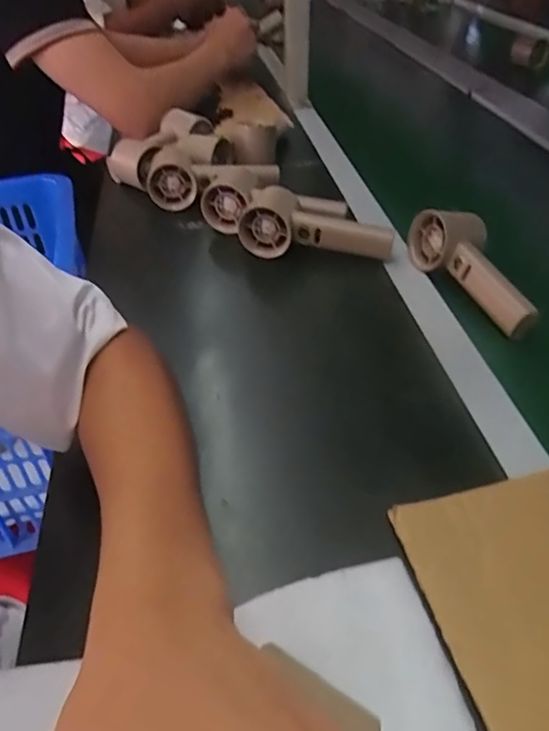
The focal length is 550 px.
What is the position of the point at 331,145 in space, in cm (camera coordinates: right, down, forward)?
(8.6, -32.8, 83.3)

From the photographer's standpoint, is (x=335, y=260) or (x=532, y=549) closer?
(x=532, y=549)

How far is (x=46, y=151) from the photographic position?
3.644 feet

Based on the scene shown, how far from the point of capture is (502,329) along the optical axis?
489 mm

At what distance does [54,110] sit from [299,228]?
0.774 metres

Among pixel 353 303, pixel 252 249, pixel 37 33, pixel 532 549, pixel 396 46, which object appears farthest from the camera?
pixel 396 46

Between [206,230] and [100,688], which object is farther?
[206,230]

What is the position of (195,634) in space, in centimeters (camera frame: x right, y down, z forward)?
(-2.7, 9.2, 18.5)

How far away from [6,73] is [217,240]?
0.735m

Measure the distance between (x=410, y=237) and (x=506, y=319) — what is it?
0.488ft

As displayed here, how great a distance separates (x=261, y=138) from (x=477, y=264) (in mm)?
364

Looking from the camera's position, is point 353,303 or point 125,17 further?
point 125,17

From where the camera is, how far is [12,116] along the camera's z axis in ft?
3.566

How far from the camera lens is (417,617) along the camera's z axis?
0.281 m

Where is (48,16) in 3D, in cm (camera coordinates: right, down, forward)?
(-32.0, -49.4, 80.5)

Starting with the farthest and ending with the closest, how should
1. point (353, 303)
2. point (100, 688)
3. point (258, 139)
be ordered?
point (258, 139) > point (353, 303) > point (100, 688)

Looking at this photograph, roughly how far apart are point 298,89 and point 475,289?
24.84 inches

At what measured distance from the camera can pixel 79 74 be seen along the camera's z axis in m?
0.805

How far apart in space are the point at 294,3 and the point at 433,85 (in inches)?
18.85

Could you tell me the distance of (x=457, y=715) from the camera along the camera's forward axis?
0.818ft

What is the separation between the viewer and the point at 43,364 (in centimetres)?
29.5

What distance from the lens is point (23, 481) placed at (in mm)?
599

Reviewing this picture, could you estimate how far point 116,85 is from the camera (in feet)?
2.593
